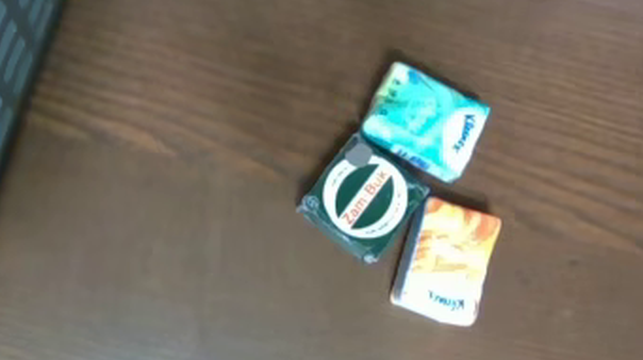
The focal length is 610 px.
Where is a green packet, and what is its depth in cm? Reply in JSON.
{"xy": [362, 200], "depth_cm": 40.0}
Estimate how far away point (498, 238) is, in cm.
43.3
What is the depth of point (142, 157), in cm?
41.8
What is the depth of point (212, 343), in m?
0.411
